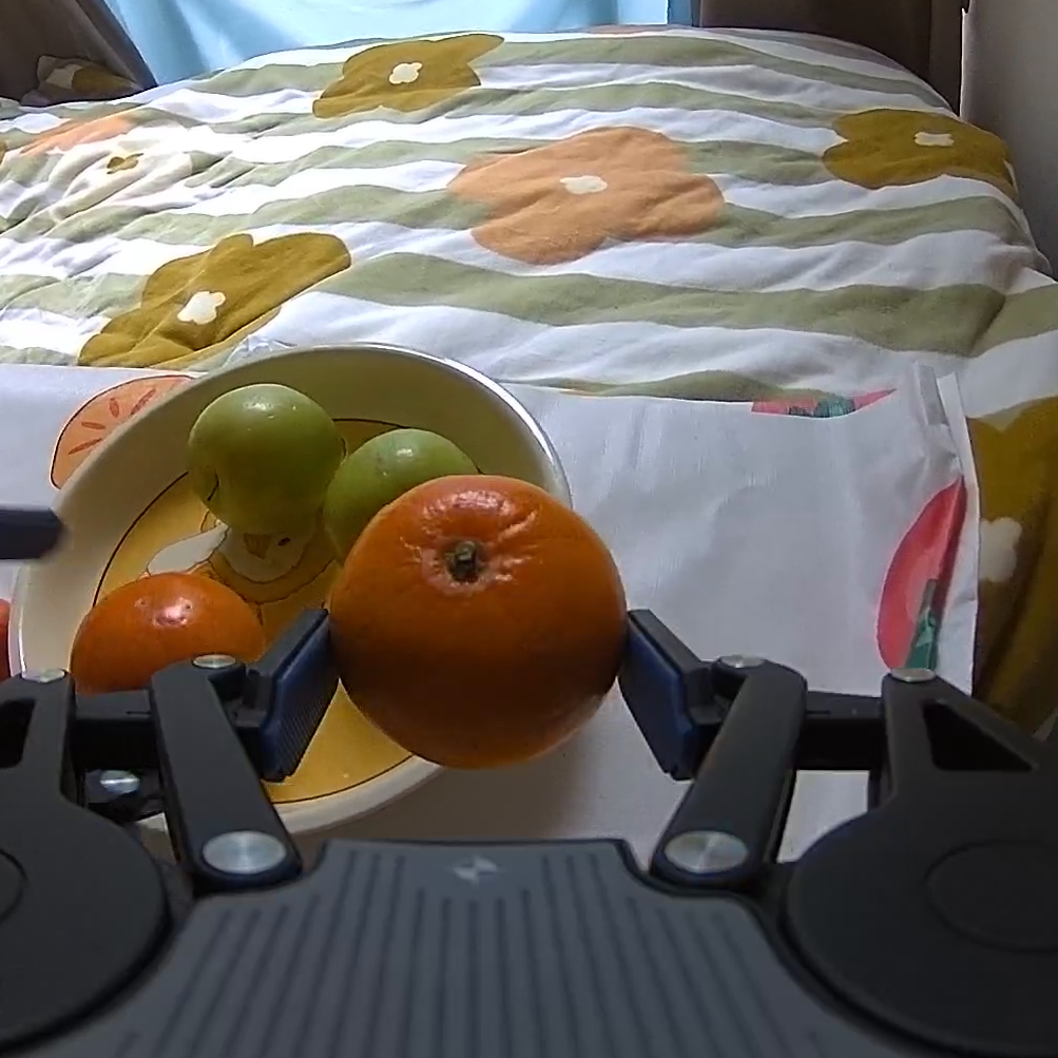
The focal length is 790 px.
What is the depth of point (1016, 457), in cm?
44.6
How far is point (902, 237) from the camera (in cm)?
63.7
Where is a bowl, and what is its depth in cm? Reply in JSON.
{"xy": [131, 511], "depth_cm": 30.5}
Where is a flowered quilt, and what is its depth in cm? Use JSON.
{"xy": [769, 220], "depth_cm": 72.0}
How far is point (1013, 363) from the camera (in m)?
0.500
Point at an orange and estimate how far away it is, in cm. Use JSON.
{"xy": [476, 607], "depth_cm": 11.9}
